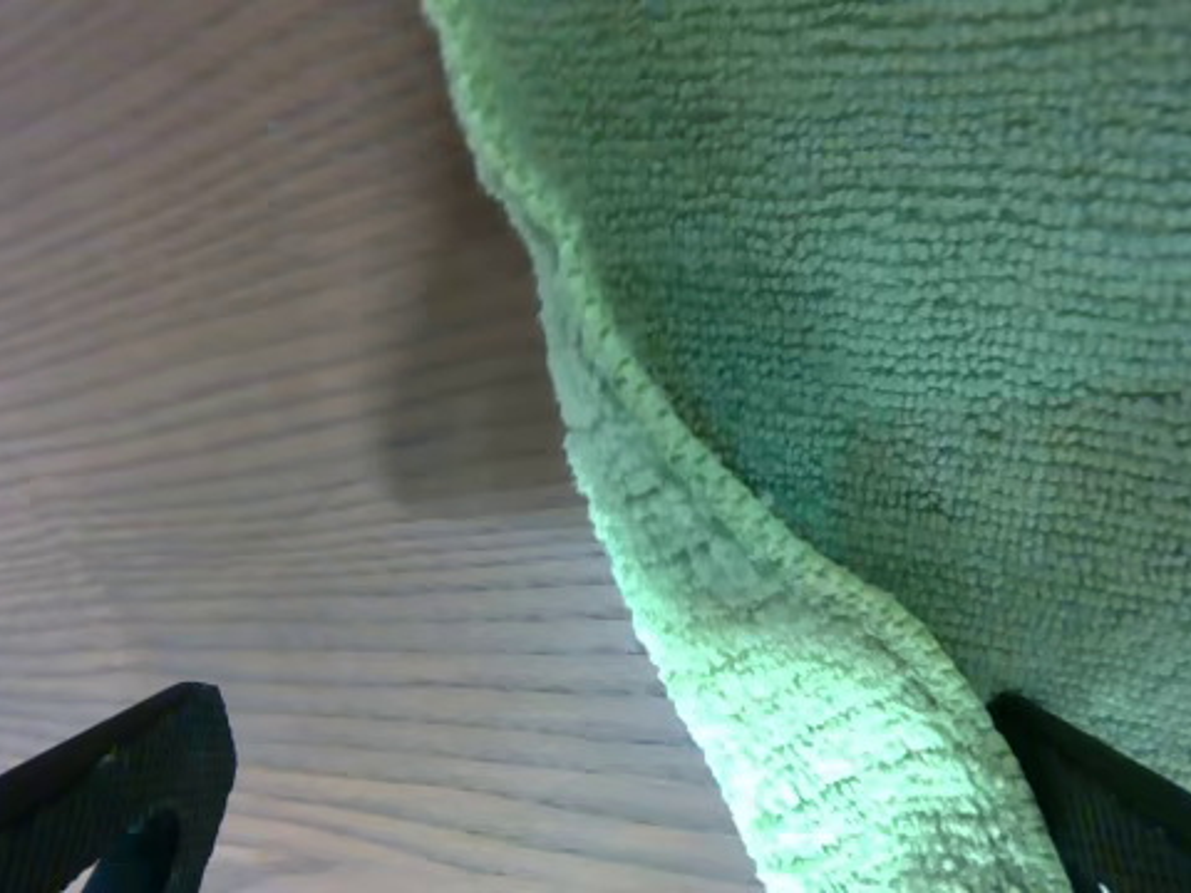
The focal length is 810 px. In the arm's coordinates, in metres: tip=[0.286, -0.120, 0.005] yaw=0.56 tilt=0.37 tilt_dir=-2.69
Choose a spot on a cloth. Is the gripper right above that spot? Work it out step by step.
Cloth: pixel (951, 244)
Going straight down, the gripper lands at: (636, 639)
Offset right in the picture ≈ 0.031 m
Offset up in the picture ≈ 0.056 m
Picture right, in the arm's axes = (cos(yaw), sin(yaw)) = (cos(0.56), sin(0.56)) = (0.847, 0.531)
Picture up, in the arm's axes = (-sin(yaw), cos(yaw)) = (-0.531, 0.847)
Move = offset right · picture right + offset up · picture up = 0.031 · (0.847, 0.531) + 0.056 · (-0.531, 0.847) = (-0.003, 0.064) m
Target = tip + move = (0.286, -0.120) + (-0.003, 0.064) = (0.283, -0.056) m
Length of the move = √((-0.003)² + 0.064²) = 0.064 m
Lined up (within 0.02 m)? 0.064 ≥ 0.02, so no
